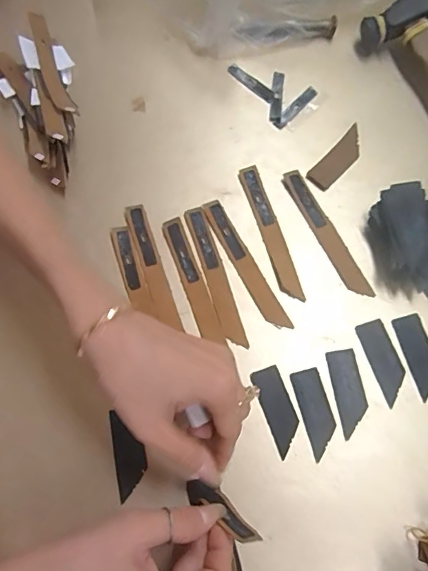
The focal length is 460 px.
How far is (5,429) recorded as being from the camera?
1.077 feet

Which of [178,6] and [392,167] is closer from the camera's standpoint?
[392,167]

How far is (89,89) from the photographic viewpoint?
451mm

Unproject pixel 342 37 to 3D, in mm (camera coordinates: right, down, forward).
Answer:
(122, -234, 479)

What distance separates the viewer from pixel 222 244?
0.394 m

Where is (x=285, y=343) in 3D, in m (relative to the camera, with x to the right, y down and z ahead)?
(0.056, 0.047, 0.363)

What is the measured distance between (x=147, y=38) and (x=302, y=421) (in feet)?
1.275

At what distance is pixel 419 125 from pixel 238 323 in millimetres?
251

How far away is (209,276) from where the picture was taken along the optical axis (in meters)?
0.382

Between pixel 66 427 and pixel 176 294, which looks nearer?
pixel 66 427

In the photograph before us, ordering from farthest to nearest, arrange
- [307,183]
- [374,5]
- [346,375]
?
[374,5] → [307,183] → [346,375]

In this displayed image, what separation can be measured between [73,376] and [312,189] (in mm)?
255

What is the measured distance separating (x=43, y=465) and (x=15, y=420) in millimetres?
41

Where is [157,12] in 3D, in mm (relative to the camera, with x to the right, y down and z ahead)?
(-56, -262, 480)

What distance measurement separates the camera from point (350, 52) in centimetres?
47.6

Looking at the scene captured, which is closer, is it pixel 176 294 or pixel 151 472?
pixel 151 472

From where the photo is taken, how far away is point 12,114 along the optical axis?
438 millimetres

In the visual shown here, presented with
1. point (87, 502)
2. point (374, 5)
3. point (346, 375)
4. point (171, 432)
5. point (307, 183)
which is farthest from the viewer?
point (374, 5)

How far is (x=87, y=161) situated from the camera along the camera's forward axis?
422 mm

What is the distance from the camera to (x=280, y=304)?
14.82 inches

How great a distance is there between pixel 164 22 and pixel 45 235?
292mm

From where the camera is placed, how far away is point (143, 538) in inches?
9.88

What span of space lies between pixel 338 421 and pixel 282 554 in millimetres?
102
